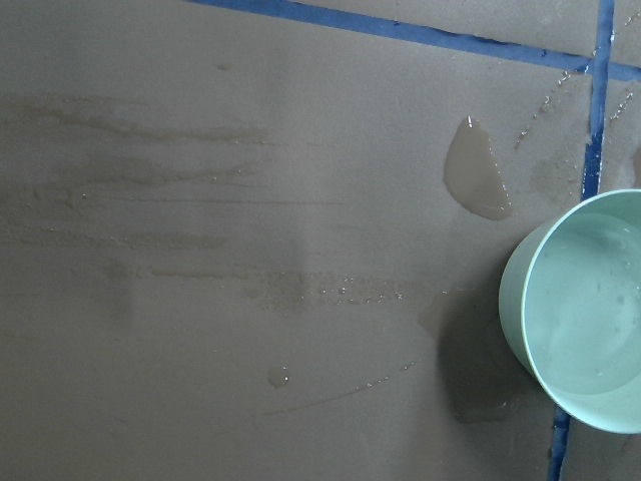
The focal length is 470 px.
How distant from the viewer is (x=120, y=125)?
24.3 centimetres

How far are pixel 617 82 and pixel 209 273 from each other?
0.264 meters

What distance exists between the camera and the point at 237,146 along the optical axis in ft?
0.822

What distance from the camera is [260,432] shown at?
25.2 centimetres

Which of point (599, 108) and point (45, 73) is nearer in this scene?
point (45, 73)

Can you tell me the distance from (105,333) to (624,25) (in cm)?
34.7

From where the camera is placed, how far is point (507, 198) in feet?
0.884

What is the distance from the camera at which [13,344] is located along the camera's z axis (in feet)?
0.776

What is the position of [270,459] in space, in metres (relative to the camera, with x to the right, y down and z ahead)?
(-0.027, 0.117, 0.252)

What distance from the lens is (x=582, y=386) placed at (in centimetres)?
26.4

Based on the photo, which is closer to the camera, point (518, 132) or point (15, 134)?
point (15, 134)

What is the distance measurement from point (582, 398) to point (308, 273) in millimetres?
167

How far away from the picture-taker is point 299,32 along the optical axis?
255mm

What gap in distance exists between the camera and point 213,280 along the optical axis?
24.9cm

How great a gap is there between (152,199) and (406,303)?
0.148 meters

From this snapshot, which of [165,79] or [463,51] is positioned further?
[463,51]

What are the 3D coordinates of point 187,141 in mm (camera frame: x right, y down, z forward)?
(-71, -54, 247)

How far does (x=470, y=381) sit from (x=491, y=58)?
0.610ft

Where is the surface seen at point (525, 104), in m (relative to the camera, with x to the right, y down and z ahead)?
(0.119, -0.081, 0.271)

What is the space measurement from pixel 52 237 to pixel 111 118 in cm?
6.9

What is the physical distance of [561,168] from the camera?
0.898 feet
